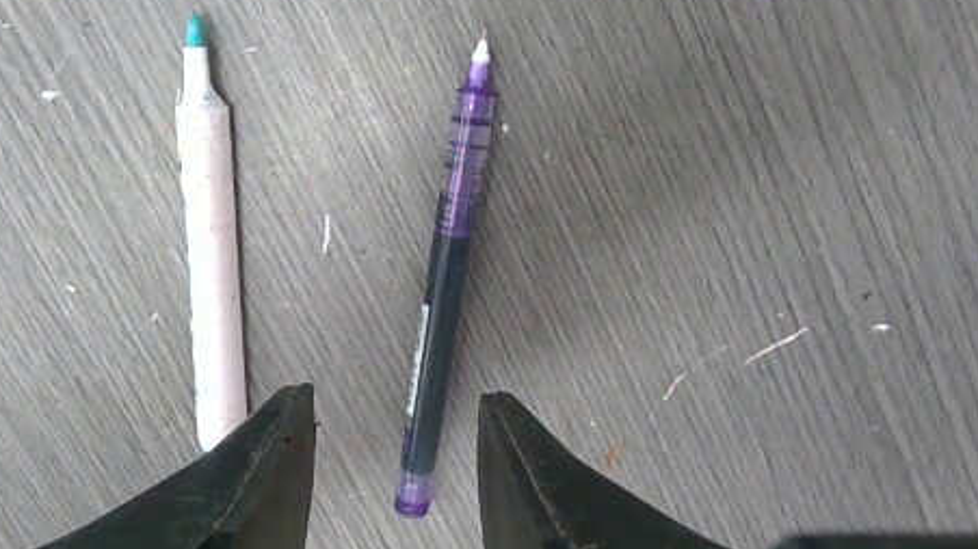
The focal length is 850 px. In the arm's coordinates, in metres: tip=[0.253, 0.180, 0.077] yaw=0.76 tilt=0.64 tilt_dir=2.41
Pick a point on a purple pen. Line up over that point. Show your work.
Purple pen: at (472, 122)
Spot straight below the gripper: (414, 316)
Error right in the picture ≈ 0.014 m
Error up in the picture ≈ 0.048 m
Picture right, in the arm's axes = (cos(yaw), sin(yaw)) = (cos(0.76), sin(0.76)) = (0.725, 0.689)
Picture up, in the arm's axes = (-sin(yaw), cos(yaw)) = (-0.689, 0.725)
Move = error right × picture right + error up × picture up = 0.014 × (0.725, 0.689) + 0.048 × (-0.689, 0.725) = (-0.023, 0.044) m
Target = tip + move = (0.253, 0.180) + (-0.023, 0.044) = (0.230, 0.224) m
Distance to move = √((-0.023)² + 0.044²) = 0.050 m
Lined up before moving (within 0.02 m)? 0.050 ≥ 0.02, so no
